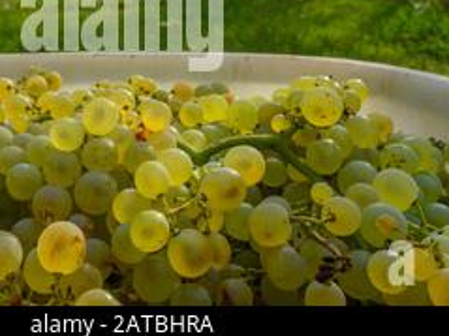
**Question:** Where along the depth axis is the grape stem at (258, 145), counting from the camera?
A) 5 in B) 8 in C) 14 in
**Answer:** C

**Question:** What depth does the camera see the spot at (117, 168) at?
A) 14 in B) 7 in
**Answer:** A

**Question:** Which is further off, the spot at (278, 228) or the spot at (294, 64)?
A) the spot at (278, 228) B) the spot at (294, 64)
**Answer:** B

